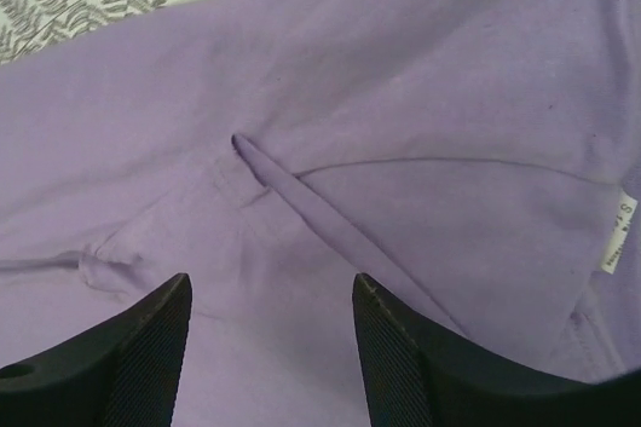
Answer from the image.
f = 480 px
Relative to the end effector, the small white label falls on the right.
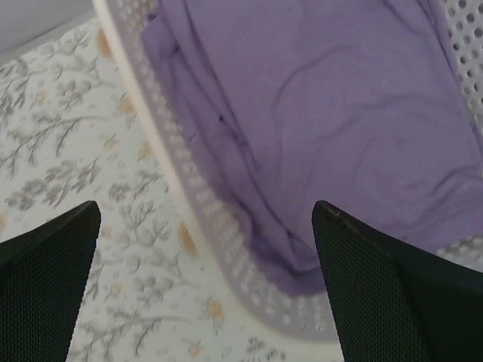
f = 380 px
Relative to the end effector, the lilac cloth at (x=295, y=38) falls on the right.
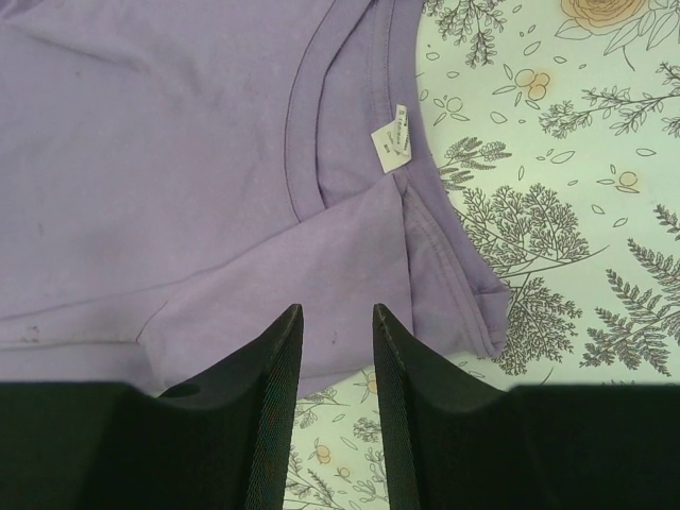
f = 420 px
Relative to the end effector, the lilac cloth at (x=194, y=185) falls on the left.
